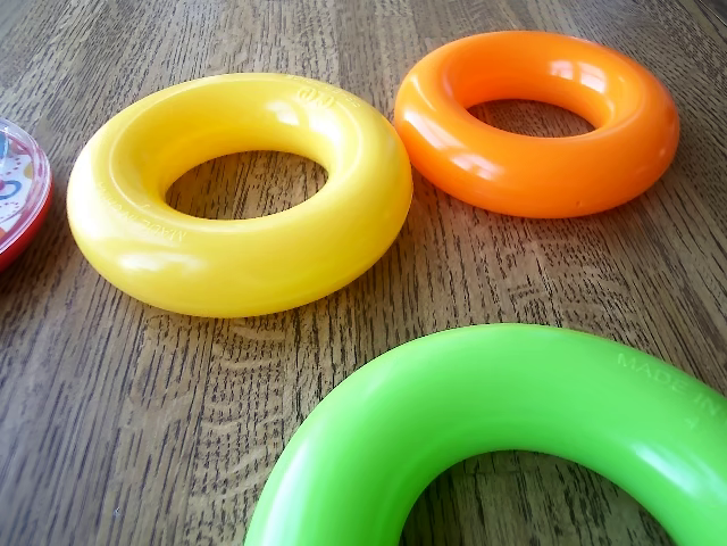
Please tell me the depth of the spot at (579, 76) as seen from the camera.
20 centimetres
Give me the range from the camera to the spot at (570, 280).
16 centimetres
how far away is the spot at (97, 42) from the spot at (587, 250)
21 centimetres
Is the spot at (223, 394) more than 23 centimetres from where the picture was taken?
no
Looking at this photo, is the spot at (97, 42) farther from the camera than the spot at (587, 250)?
yes
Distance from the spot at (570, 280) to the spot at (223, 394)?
9 centimetres
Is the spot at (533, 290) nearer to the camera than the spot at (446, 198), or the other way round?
the spot at (533, 290)
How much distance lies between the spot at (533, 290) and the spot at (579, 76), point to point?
9 centimetres
